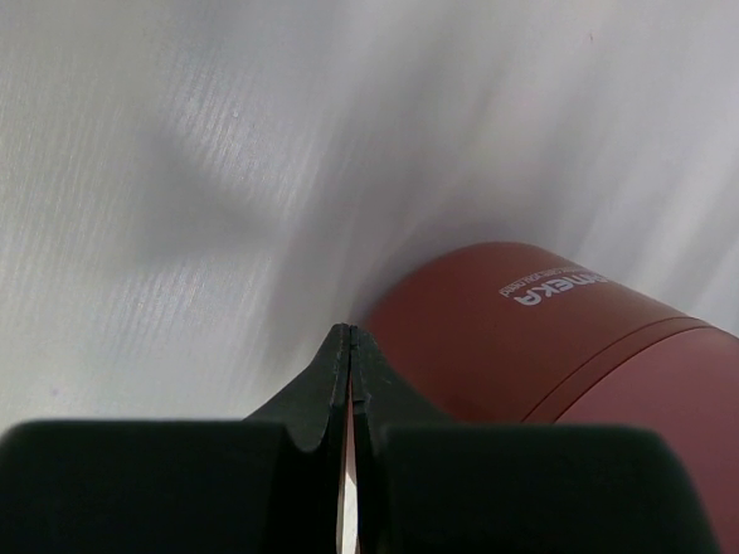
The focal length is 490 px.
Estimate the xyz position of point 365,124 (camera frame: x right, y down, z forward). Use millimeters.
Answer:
(-1, -55, 176)

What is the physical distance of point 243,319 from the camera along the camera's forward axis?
0.605ft

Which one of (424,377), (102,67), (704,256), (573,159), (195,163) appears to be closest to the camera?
(102,67)

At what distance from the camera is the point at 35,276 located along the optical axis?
0.470 feet

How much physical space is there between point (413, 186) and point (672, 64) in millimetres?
157

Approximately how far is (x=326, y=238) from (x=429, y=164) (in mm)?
52

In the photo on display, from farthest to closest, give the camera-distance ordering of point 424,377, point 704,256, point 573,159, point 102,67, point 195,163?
point 704,256, point 573,159, point 424,377, point 195,163, point 102,67

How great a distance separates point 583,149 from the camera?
0.780 ft

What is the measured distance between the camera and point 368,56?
0.166 metres

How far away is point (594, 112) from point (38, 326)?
243 millimetres

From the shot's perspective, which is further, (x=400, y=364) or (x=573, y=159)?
(x=573, y=159)

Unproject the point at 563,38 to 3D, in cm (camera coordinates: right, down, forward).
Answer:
(8.1, -9.9, 20.4)

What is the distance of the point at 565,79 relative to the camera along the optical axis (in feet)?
0.701

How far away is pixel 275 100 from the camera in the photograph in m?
0.157

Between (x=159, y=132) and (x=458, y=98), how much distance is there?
0.364ft

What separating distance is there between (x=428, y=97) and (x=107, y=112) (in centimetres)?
11.0

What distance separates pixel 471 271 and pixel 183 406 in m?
0.126

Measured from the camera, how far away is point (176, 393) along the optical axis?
0.184 meters

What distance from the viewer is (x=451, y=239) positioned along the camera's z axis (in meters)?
0.219

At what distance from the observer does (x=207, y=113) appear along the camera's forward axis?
14.8 cm

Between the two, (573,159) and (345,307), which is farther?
(573,159)

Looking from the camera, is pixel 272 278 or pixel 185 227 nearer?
pixel 185 227

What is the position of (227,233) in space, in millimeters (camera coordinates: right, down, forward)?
(-49, -15, 167)
